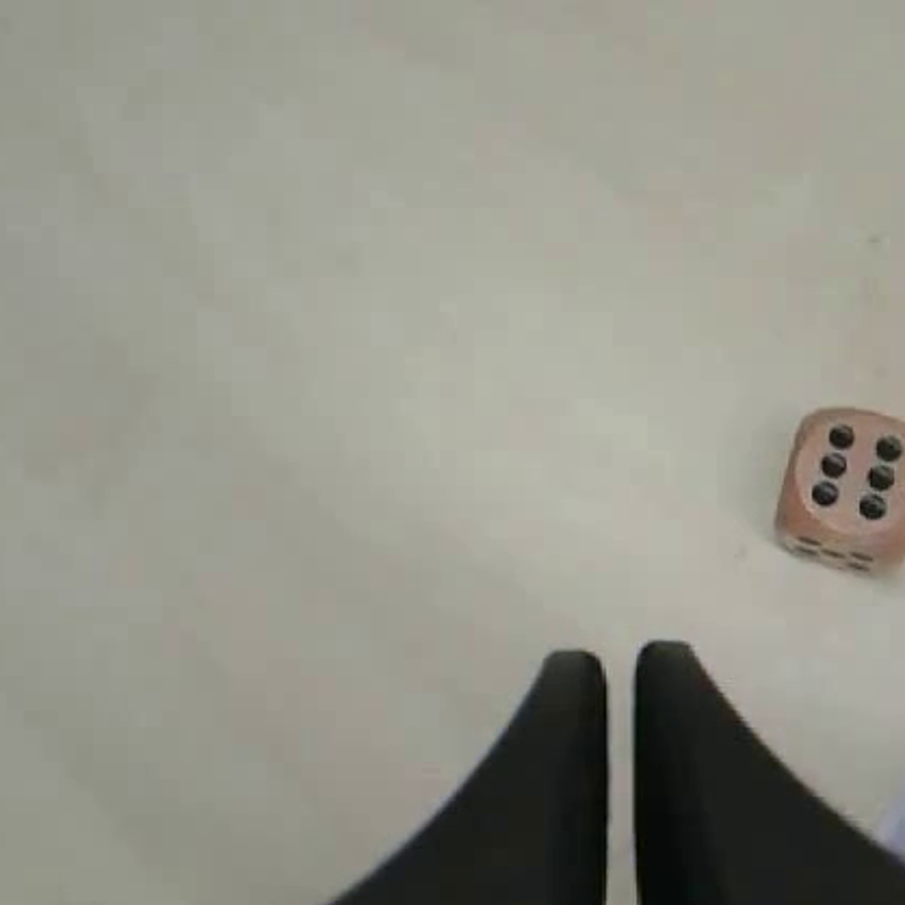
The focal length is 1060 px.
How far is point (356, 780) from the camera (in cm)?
25.4
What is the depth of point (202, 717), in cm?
26.5
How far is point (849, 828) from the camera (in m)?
0.08
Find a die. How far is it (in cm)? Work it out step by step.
Pixel: (860, 470)
Endpoints: (834, 563), (875, 415)
Apparent size = sqrt((875 - 834)**2 + (563 - 415)**2) = 154 px
True size ~ 3.4 cm
Distance = focal length * true size / apparent size = 1060 * 3.4 / 154 = 23.4 cm
